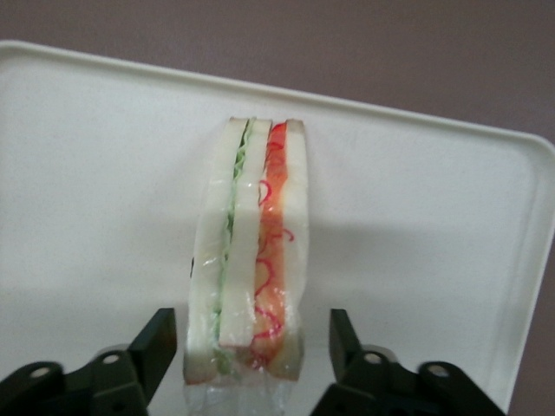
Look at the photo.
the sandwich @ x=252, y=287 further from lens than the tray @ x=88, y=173 Nope.
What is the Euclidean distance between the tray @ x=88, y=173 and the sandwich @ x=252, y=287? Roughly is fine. 0.14 metres.
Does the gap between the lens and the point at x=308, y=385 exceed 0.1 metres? Yep.
